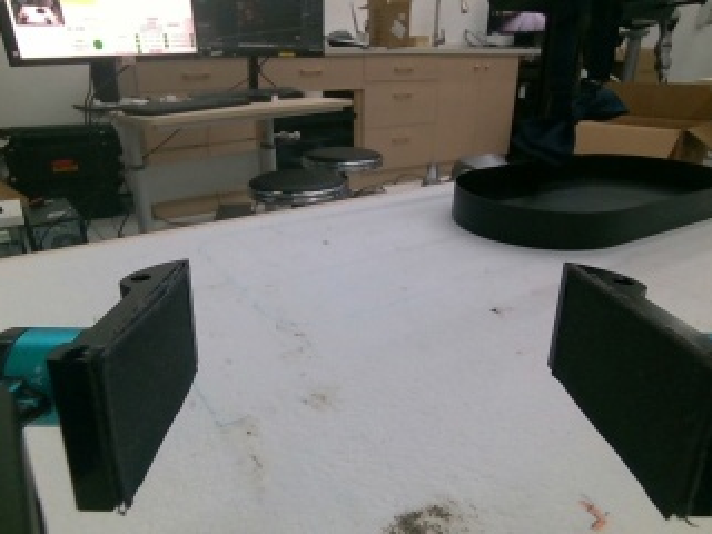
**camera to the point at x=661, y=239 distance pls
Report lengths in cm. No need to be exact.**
about 42 cm

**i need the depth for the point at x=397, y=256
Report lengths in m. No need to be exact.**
about 0.39 m

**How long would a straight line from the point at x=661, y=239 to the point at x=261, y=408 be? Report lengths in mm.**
about 376 mm

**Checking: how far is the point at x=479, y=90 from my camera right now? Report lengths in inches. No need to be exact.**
about 111 in

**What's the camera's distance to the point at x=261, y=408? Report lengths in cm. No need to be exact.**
about 21 cm

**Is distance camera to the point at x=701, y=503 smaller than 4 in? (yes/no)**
yes

